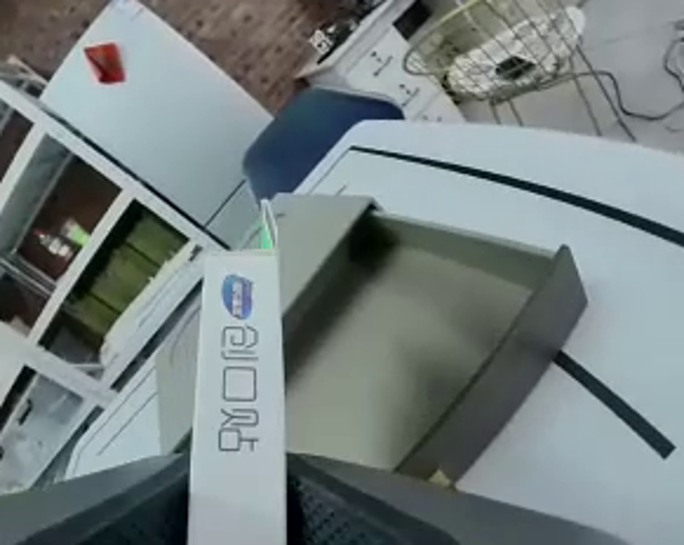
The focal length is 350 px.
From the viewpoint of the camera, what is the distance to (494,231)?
225 millimetres

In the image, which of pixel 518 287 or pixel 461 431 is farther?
pixel 518 287

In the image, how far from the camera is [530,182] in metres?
0.228

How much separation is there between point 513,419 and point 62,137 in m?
1.468

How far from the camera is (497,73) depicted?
97.8 cm

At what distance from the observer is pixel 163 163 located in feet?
4.014

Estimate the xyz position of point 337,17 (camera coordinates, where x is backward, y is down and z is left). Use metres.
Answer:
(-1.792, -1.423, -0.043)

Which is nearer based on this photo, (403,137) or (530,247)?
(530,247)

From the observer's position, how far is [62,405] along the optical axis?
140.2 centimetres

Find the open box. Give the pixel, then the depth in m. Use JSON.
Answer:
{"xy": [417, 334], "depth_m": 0.213}

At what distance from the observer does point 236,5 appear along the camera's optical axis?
158.4cm

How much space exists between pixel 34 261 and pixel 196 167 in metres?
1.312

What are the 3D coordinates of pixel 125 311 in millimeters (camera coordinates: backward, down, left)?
(-1578, 202, 1086)

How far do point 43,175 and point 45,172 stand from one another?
0.113ft

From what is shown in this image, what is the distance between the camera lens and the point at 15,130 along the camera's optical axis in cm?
131.4

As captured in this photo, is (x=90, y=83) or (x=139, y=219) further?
(x=139, y=219)

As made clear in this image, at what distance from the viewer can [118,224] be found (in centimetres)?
144.7

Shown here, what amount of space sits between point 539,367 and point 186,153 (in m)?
1.379
